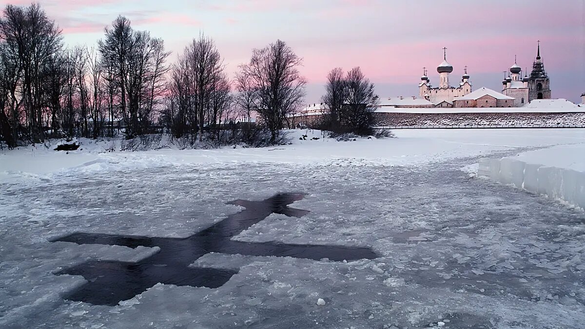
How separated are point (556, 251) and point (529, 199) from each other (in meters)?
3.53

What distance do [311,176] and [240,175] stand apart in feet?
7.11

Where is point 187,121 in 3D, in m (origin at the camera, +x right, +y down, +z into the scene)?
(-7.29, -3.02, 29.81)

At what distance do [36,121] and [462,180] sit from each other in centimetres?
2626

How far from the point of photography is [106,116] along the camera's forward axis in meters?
34.4

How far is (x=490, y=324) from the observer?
10.3 feet

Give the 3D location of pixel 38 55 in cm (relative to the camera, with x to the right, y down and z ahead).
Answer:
(-1502, -645, 2528)

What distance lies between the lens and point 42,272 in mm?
4441

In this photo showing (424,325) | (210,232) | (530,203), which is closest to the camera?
(424,325)

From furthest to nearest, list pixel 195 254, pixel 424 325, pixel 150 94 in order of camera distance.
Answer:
pixel 150 94, pixel 195 254, pixel 424 325

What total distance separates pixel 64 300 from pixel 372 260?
9.99ft

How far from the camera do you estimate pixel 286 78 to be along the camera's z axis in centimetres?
3281

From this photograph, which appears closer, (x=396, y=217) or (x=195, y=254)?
(x=195, y=254)

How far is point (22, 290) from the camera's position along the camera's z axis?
12.9 ft

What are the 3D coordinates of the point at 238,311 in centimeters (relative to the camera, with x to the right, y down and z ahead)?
(-44, 117, 343)

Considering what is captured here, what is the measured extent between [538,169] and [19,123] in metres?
27.0

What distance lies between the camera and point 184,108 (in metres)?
29.3

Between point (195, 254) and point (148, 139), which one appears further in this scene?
point (148, 139)

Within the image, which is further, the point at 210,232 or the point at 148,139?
the point at 148,139

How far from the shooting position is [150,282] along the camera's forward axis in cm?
409

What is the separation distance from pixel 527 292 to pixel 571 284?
50 centimetres

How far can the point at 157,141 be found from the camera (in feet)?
88.1

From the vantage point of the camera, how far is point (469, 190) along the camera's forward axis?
371 inches
